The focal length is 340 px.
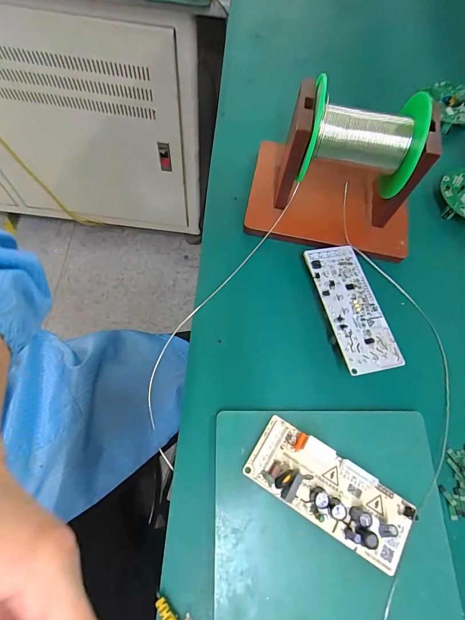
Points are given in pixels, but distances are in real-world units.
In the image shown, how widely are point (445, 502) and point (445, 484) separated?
1.1 centimetres

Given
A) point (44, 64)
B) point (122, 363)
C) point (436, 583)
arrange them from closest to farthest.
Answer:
point (436, 583) → point (122, 363) → point (44, 64)

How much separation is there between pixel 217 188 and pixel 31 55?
1.830ft

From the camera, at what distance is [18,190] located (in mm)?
924

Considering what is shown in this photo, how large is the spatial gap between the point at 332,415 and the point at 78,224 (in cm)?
113.2

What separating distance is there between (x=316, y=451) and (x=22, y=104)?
851mm

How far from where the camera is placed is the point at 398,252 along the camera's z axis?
0.948 feet

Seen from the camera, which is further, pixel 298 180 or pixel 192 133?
pixel 192 133

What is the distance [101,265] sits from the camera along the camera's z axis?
3.612 feet

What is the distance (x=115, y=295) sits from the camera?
1059mm

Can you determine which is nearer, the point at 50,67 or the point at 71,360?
the point at 71,360

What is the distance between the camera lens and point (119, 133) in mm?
733

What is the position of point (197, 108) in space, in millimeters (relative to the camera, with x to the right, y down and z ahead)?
(-72, -414, 696)

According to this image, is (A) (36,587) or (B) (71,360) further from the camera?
(B) (71,360)

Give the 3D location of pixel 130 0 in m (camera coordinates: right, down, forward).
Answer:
(-0.147, -0.447, 0.489)

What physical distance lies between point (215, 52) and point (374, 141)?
46.7cm

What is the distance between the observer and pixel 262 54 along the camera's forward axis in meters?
0.384

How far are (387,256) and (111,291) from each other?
923 millimetres

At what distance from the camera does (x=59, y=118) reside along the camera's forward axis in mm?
717

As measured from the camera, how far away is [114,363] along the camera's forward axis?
17.34 inches

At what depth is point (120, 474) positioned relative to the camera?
1.254ft

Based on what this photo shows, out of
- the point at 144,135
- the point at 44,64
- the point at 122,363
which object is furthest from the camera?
the point at 144,135

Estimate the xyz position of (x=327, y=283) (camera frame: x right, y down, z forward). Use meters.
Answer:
(0.074, -0.021, 0.263)
